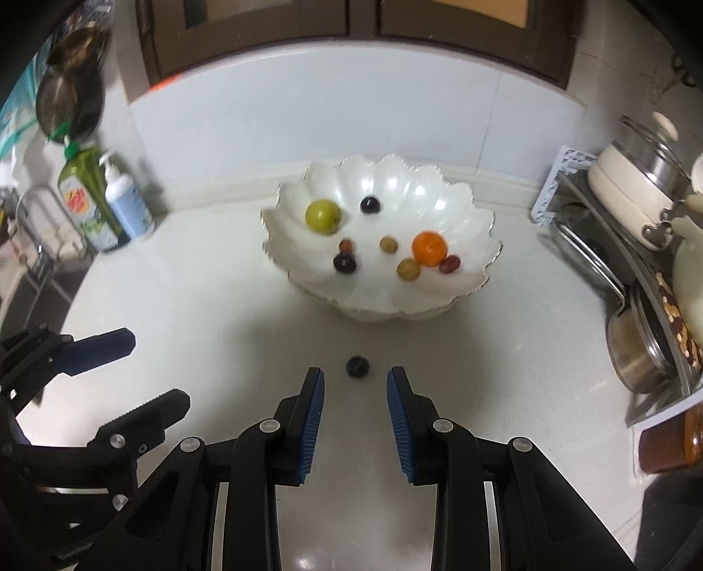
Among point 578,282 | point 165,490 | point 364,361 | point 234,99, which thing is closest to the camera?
point 165,490

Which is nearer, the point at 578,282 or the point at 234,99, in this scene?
the point at 234,99

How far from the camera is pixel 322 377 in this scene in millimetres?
120

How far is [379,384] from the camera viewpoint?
0.848ft

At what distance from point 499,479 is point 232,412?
251 millimetres

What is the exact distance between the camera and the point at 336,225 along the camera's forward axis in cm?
35.0

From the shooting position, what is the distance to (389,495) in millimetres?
197

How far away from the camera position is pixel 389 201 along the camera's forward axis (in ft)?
1.283

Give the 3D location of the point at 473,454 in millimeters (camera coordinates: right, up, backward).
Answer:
(33, -43, -63)

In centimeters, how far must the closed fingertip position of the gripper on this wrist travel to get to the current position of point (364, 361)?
13.2

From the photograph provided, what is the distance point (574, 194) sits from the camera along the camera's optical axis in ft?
1.128

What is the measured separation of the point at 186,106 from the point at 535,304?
0.598 metres

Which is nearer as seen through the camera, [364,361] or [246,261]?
[364,361]

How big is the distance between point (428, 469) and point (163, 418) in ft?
0.373

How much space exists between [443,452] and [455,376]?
0.691 ft

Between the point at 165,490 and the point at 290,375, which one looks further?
the point at 290,375

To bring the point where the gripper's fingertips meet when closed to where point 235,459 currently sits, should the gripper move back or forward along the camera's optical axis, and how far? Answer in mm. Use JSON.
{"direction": "back", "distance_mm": 68}

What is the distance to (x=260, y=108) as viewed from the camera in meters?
0.306

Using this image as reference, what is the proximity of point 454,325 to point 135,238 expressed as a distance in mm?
548

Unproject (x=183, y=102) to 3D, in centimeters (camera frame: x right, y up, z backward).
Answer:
(-26.7, 30.9, -27.0)

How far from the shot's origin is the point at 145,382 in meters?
0.246

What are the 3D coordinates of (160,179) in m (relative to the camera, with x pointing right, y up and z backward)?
(-0.375, 0.235, -0.381)

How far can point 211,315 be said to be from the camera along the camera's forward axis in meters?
0.301

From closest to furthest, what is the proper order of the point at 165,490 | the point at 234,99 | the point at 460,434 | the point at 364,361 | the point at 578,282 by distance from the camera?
the point at 165,490 < the point at 460,434 < the point at 364,361 < the point at 234,99 < the point at 578,282

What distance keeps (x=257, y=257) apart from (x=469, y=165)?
0.371 metres

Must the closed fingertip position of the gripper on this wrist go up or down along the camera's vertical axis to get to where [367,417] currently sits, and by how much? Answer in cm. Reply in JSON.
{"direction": "down", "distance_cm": 7.3}

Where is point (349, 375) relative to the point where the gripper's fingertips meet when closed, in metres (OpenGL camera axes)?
(-0.007, -0.037, -0.135)
